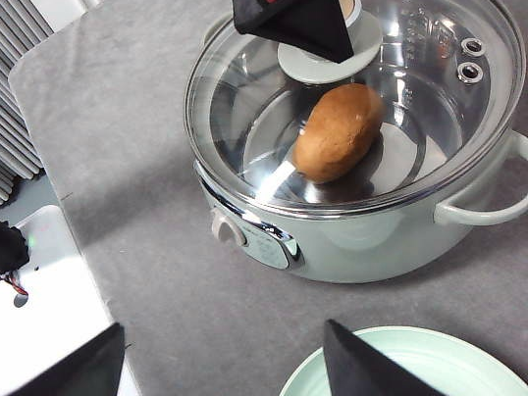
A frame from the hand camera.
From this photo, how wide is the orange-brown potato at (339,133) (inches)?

Approx. 2.2 inches

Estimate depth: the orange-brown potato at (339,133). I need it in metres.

Approx. 0.352 metres

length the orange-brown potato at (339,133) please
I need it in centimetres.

Approx. 8.9 centimetres

